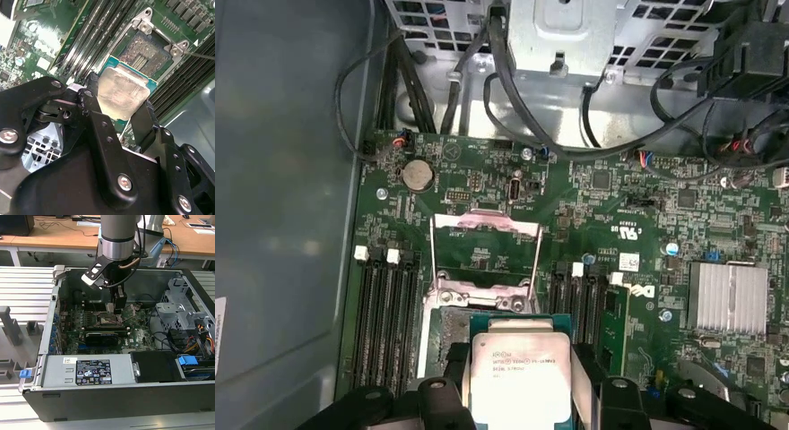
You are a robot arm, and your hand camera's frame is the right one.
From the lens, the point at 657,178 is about 0.24 metres away.
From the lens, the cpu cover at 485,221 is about 0.24 metres away.
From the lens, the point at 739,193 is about 0.24 metres away.
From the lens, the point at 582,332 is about 0.23 metres away.
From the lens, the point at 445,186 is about 0.24 metres away.
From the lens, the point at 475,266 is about 0.24 metres away.
